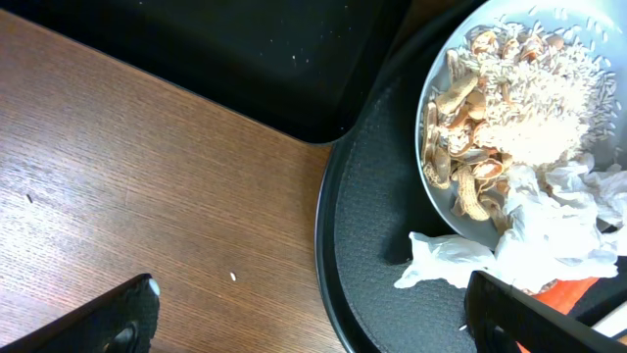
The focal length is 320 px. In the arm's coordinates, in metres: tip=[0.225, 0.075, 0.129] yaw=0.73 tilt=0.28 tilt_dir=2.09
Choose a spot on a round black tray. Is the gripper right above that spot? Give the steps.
Round black tray: at (372, 246)
Going straight down, the gripper lands at: (301, 187)
Gap right in the image ≈ 0.054 m
Gap up in the image ≈ -0.046 m
Image right, in the arm's axes = (cos(yaw), sin(yaw)) = (cos(0.73), sin(0.73)) = (0.745, 0.667)
Image up, in the arm's axes = (-sin(yaw), cos(yaw)) = (-0.667, 0.745)
Move = gap right * image right + gap up * image up = 0.054 * (0.745, 0.667) + (-0.046) * (-0.667, 0.745) = (0.071, 0.002) m
Target = tip + move = (0.225, 0.075) + (0.071, 0.002) = (0.296, 0.077) m
Distance to move = sqrt(0.071^2 + 0.002^2) = 0.071 m
Lined up (within 0.02 m)? 0.071 >= 0.02, so no
